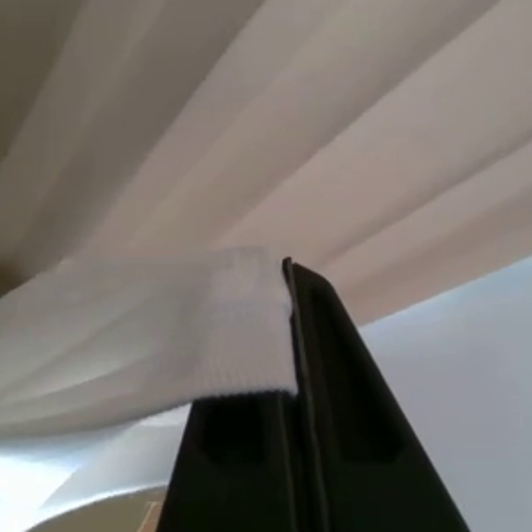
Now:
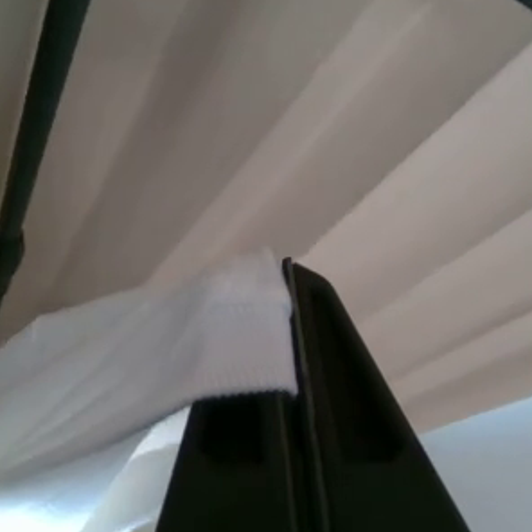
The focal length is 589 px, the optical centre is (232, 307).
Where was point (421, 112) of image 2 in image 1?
out of view
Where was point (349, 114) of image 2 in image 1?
out of view
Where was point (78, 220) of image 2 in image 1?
out of view
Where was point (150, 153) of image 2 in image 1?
out of view
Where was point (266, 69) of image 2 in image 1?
out of view
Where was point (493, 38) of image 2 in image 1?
out of view
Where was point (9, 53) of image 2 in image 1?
out of view
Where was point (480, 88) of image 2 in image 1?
out of view
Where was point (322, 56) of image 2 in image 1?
out of view
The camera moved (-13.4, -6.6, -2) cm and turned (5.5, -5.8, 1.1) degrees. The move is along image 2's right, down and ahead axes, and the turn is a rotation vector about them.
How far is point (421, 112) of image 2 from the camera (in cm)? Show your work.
In image 1: out of view, so can't triangulate
Depth by eye ~ 59.2 cm
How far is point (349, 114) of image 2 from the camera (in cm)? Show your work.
In image 1: out of view, so can't triangulate
Depth by eye ~ 60.6 cm
